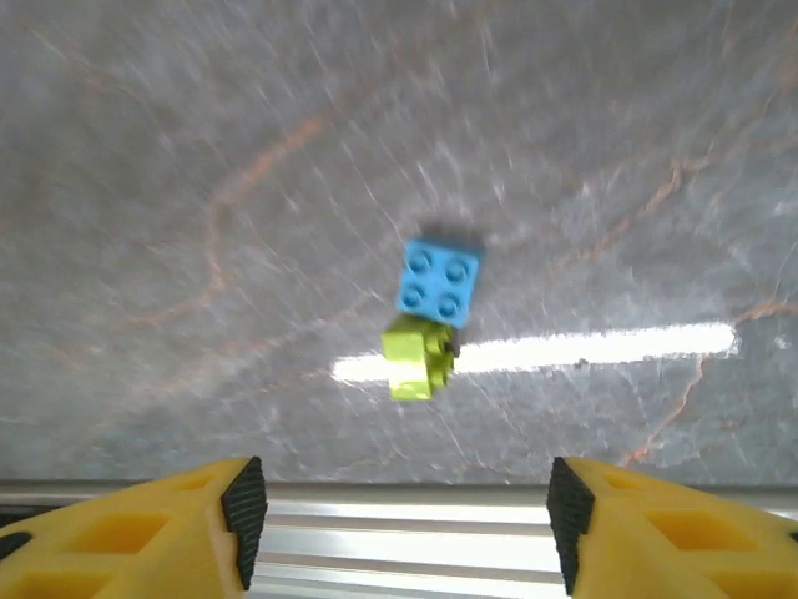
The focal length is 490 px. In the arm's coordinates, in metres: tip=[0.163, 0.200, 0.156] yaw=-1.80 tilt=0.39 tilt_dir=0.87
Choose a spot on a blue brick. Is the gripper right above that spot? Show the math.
Blue brick: at (439, 282)
Spot straight below the gripper: (512, 293)
Offset right in the picture ≈ -0.028 m
Offset up in the picture ≈ 0.007 m
Picture right, in the arm's axes = (cos(yaw), sin(yaw)) = (cos(-1.80), sin(-1.80)) = (-0.227, -0.974)
Picture up, in the arm's axes = (-sin(yaw), cos(yaw)) = (0.974, -0.227)
Move = offset right × picture right + offset up × picture up = -0.028 × (-0.227, -0.974) + 0.007 × (0.974, -0.227) = (0.013, 0.026) m
New position = tip + move = (0.163, 0.200) + (0.013, 0.026) = (0.176, 0.226) m
Distance to move = √(0.013² + 0.026²) = 0.029 m
Lined up (within 0.02 m)? 0.029 ≥ 0.02, so no
